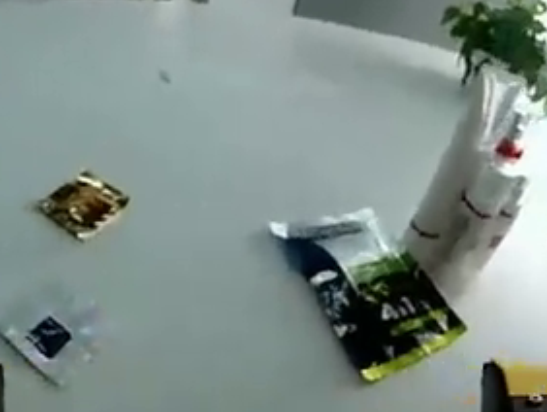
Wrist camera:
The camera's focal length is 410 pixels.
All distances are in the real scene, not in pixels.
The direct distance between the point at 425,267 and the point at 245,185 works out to 7.4 inches.
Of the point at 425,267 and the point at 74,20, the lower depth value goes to the point at 425,267.
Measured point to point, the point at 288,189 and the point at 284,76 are 14.0 inches apart.
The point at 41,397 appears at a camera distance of 7.3 inches.
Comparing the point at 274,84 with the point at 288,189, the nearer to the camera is the point at 288,189.
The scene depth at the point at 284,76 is 27.6 inches.
